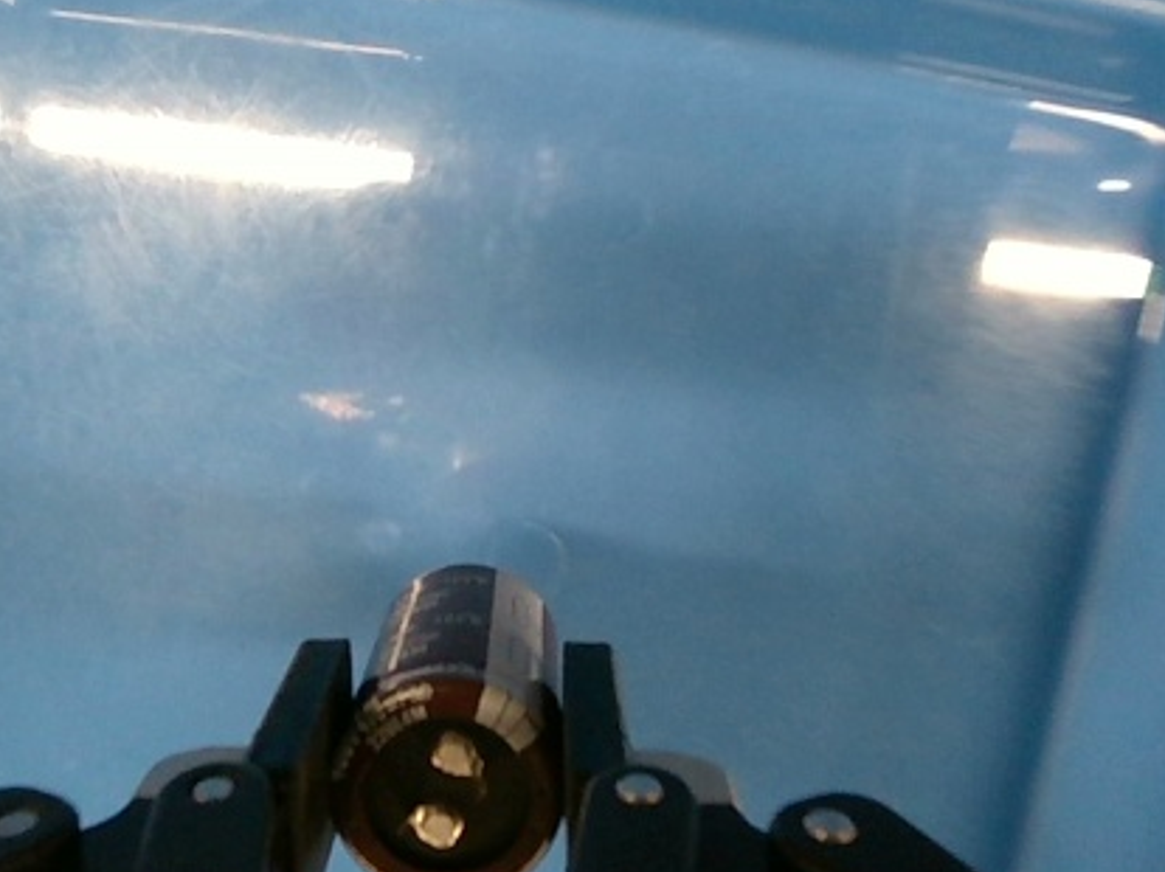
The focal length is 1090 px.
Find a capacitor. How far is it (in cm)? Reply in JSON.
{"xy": [446, 772], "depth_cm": 13.2}
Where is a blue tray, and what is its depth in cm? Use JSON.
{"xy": [195, 201], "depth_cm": 20.9}
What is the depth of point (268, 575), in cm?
21.6
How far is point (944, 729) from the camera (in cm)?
22.0
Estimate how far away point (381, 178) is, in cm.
20.8
